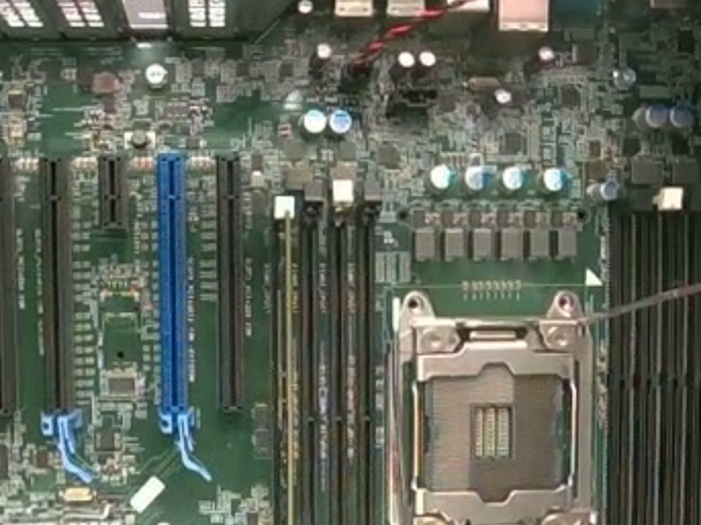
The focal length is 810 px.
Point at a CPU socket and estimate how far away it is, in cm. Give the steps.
Pixel: (493, 423)
Edges: (386, 431), (591, 428)
Size in pixels = √((591 − 386)² + (431 − 428)²) = 205 px
Real size ≈ 7.7 cm
Depth = focal length × real size / size in pixels = 810 × 7.7 / 205 = 30.4 cm
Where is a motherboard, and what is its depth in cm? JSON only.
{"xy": [215, 436], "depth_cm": 29.4}
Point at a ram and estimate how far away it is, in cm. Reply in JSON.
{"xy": [317, 415], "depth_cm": 29.4}
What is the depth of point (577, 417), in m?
0.30
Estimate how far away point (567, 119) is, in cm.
29.5
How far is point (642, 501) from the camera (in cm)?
29.7
